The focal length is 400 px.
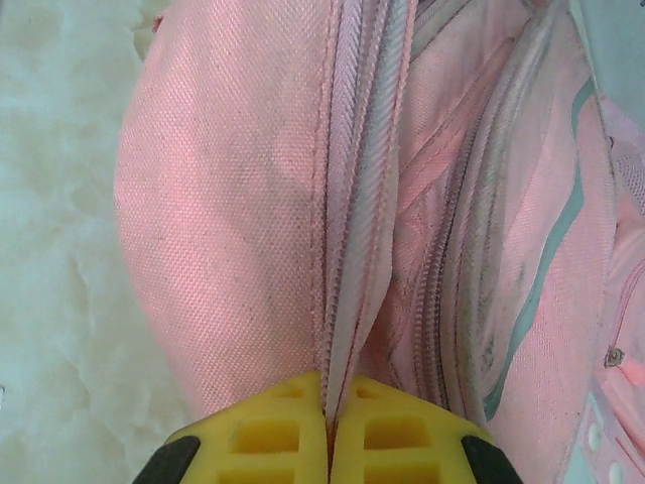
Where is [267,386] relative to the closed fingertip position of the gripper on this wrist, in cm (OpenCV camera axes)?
(-1.4, -0.2, 0.1)

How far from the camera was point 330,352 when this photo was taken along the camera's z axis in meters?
0.08

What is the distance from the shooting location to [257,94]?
8.9 centimetres

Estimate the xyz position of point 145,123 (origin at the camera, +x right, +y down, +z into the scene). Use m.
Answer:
(-0.044, -0.030, 0.097)

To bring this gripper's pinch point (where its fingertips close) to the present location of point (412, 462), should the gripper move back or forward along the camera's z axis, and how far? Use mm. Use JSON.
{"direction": "back", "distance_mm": 35}

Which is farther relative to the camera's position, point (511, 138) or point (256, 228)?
point (511, 138)

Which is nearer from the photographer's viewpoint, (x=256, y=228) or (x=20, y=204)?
(x=256, y=228)

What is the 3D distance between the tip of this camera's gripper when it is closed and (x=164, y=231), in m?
0.06

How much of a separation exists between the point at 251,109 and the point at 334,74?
0.02 m

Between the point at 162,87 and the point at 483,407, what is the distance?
13.1 cm

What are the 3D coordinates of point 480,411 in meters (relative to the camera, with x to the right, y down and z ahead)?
(0.049, 0.051, 0.121)

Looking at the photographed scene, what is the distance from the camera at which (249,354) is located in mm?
93

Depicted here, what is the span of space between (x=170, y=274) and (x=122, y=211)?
0.02 m

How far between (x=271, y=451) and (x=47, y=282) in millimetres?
130

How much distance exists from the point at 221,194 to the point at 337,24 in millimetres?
44

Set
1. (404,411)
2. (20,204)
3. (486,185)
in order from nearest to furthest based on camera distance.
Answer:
(404,411), (486,185), (20,204)

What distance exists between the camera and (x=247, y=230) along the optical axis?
0.300 feet

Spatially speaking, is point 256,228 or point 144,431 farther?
point 144,431

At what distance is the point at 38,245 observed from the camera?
6.07 inches

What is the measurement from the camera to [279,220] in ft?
0.29

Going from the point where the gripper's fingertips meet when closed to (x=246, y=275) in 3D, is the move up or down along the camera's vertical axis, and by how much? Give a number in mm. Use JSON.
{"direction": "up", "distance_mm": 29}

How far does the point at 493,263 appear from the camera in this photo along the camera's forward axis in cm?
13.0

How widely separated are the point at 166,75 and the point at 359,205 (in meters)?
0.06

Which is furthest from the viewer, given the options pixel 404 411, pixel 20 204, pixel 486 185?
pixel 20 204

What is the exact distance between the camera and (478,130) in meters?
0.13

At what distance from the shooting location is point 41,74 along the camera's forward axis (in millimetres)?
165

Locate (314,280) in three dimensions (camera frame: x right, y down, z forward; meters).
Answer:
(-0.002, 0.008, 0.089)
